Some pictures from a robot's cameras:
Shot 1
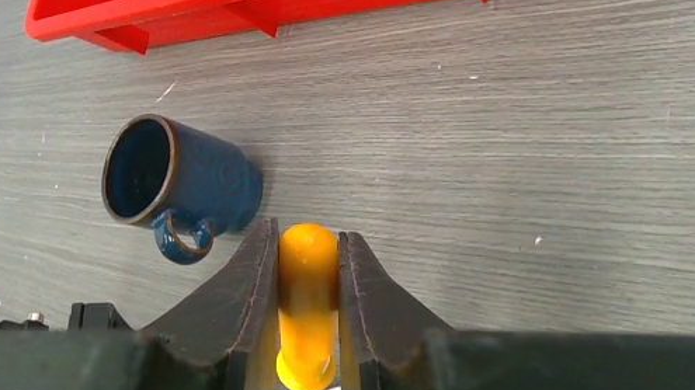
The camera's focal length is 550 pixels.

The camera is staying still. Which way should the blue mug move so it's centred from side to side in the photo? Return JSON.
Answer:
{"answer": "right"}
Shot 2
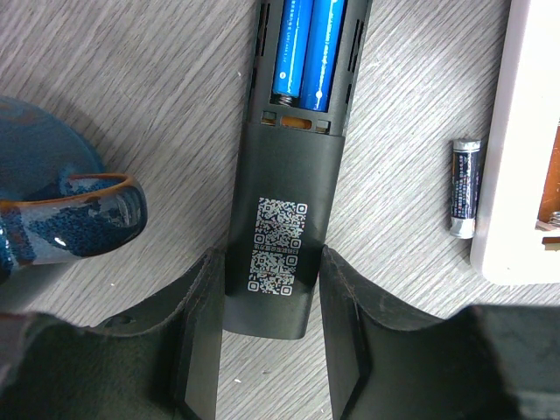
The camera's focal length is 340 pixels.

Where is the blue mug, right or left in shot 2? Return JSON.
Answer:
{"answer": "left"}
